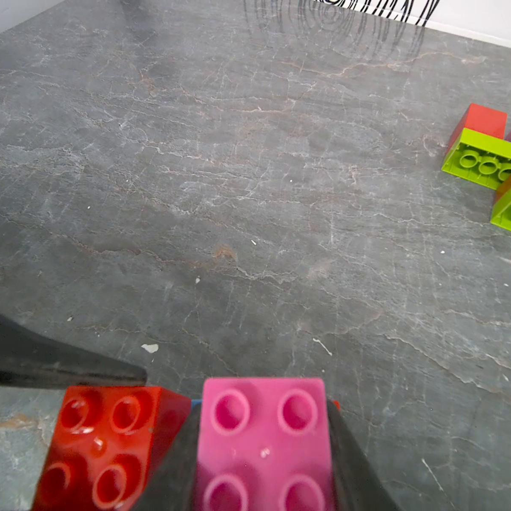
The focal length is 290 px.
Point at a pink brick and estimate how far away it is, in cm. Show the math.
Location: (264, 443)
Endpoints: (198, 444), (331, 444)
Span in the image = 331 − 198 = 133 px
True span ≈ 3.1 cm
Distance = focal length × true span / span in the image = 290 × 3.1 / 133 = 6.8 cm
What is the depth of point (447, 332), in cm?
19.6
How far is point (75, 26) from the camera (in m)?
0.42
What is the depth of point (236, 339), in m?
0.20
